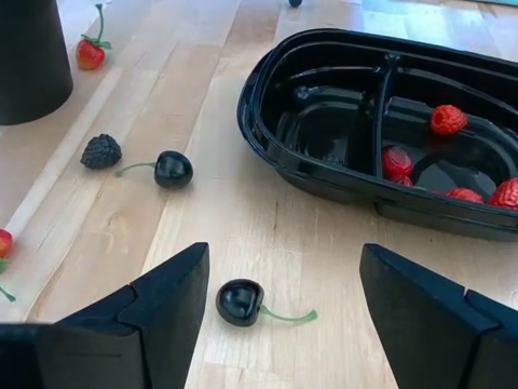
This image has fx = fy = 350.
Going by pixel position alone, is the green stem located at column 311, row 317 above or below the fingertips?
below

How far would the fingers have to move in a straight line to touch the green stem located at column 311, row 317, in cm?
10.0 cm

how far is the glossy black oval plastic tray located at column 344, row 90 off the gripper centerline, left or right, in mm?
right 65 mm

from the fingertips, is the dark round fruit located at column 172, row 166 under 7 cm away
no

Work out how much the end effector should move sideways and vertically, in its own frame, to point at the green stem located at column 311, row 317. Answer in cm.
right 2.1 cm / down 7.4 cm

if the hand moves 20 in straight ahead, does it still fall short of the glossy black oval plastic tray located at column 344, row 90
no

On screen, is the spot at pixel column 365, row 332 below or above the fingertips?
below

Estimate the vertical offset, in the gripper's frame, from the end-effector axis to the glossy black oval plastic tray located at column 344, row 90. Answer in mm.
up 40 mm

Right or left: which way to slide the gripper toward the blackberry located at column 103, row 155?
left

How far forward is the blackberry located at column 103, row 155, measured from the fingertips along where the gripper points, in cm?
13.8 cm

